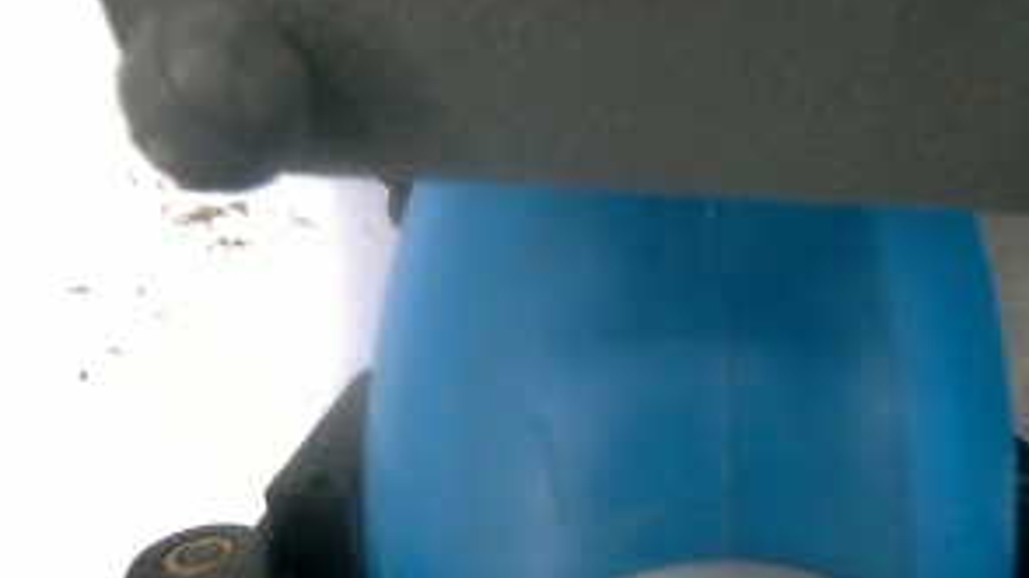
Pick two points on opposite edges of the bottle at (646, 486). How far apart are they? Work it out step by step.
True size ≈ 6.2 cm
Edges: (369, 486), (1016, 486)
Size in pixels = 1016 − 369 = 647 px
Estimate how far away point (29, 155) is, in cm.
24.6
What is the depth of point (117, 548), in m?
0.294
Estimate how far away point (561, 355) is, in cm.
6.7
